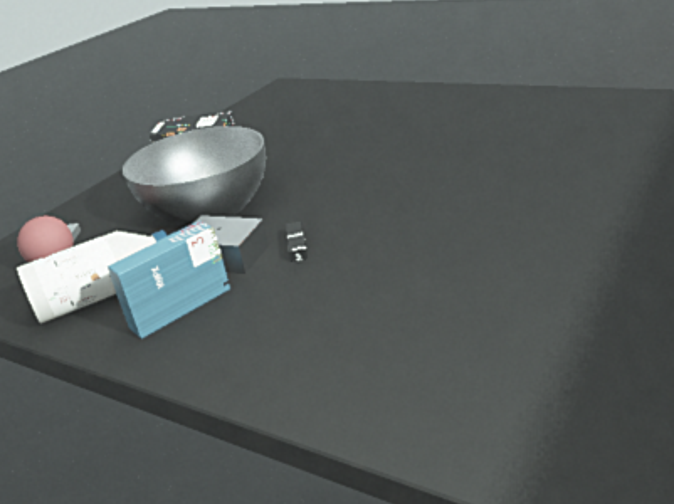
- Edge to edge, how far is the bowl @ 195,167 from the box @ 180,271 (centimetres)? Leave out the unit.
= 10
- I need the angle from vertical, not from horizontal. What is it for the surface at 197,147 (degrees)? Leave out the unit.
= 12
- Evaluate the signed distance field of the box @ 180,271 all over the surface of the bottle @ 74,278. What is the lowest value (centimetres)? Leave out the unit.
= 5
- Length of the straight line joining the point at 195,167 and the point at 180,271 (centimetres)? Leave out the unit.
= 31
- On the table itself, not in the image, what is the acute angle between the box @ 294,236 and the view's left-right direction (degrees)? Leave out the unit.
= 83
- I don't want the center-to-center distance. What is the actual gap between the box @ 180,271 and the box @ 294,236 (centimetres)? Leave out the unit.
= 7
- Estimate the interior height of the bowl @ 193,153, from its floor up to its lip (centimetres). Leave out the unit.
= 7
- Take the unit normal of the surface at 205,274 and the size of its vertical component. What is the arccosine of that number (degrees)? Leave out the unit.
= 90
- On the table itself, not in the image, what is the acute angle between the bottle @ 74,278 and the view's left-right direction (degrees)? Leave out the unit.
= 30
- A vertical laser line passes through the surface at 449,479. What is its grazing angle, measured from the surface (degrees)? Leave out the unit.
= 90
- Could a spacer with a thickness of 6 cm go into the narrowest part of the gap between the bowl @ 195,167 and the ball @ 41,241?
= Yep
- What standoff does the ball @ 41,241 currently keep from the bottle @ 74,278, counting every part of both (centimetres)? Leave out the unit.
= 5
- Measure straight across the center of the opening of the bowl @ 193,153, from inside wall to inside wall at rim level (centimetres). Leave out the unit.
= 17
